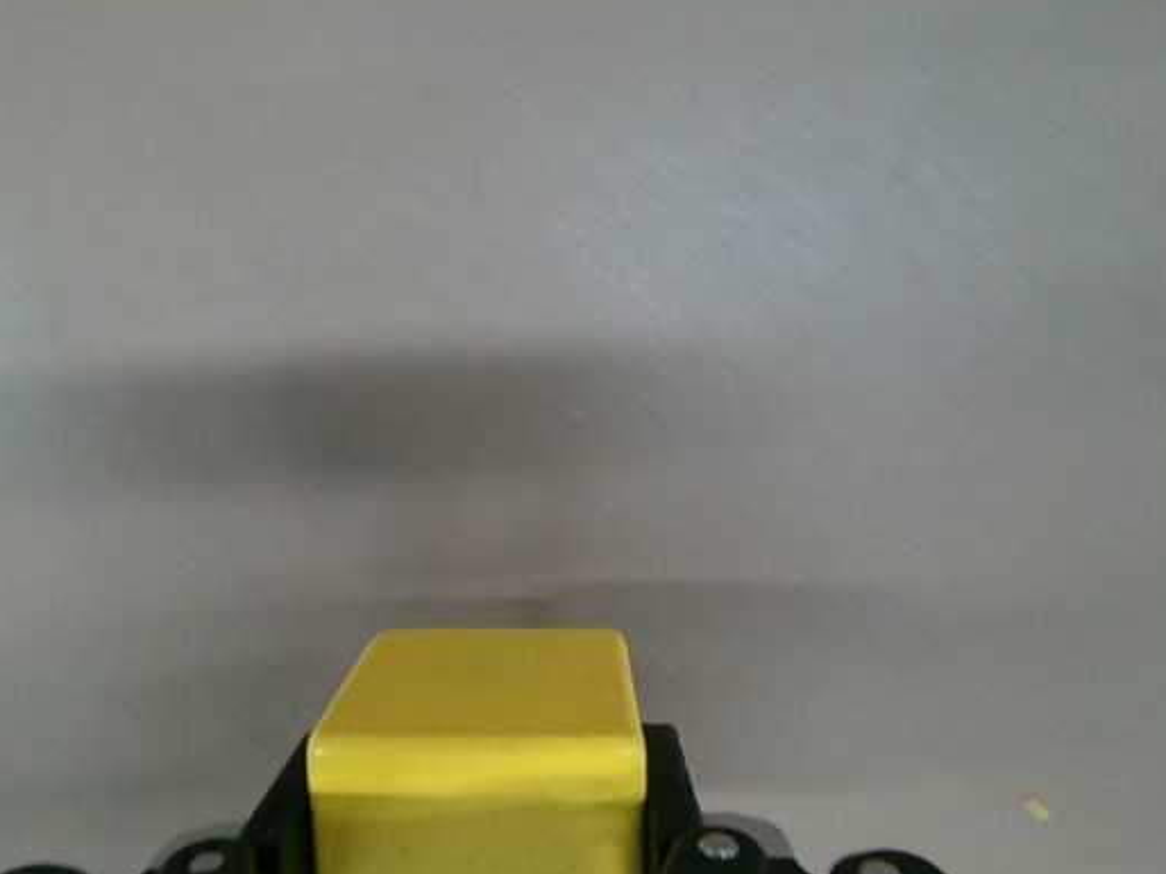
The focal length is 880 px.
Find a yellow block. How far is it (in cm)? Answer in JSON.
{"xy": [477, 754], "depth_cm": 12.6}
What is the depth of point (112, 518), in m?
0.199
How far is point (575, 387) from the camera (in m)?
0.192
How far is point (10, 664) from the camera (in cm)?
20.5
